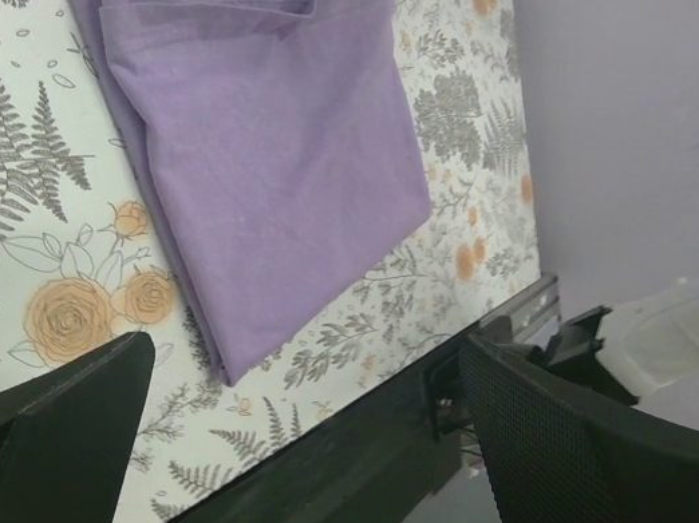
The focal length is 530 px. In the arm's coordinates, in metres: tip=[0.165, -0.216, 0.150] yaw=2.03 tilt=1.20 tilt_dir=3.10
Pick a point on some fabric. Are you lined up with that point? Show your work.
Fabric: pixel (259, 80)
Going straight down, the gripper lands at: (69, 336)
Gap right in the image ≈ 0.096 m
Gap up in the image ≈ 0.148 m
Image right, in the arm's axes = (cos(yaw), sin(yaw)) = (cos(2.03), sin(2.03)) = (-0.443, 0.896)
Image up, in the arm's axes = (-sin(yaw), cos(yaw)) = (-0.896, -0.443)
Move = gap right × image right + gap up × image up = 0.096 × (-0.443, 0.896) + 0.148 × (-0.896, -0.443) = (-0.175, 0.020) m
New position = tip + move = (0.165, -0.216) + (-0.175, 0.020) = (-0.010, -0.196) m
Distance to move = √((-0.175)² + 0.020²) = 0.176 m
Lined up (within 0.02 m)? 0.176 ≥ 0.02, so no
